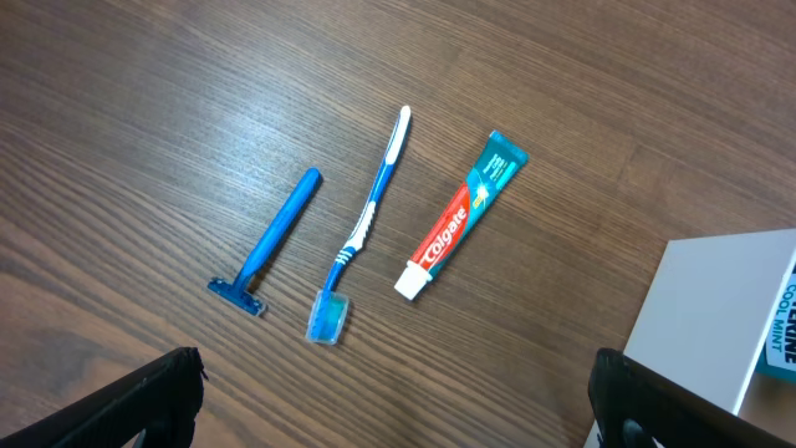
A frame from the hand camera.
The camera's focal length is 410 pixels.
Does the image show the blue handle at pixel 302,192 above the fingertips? yes
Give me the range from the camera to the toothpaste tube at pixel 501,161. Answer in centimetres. 30.9
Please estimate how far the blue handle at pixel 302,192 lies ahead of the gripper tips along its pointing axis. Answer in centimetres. 20.3
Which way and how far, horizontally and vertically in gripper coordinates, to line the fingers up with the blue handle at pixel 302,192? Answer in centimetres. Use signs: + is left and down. [6.9, 3.6]
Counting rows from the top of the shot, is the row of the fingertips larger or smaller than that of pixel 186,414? smaller
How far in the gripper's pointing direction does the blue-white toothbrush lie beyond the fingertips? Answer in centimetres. 16.0
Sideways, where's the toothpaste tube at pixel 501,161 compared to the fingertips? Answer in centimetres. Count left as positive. -7.9
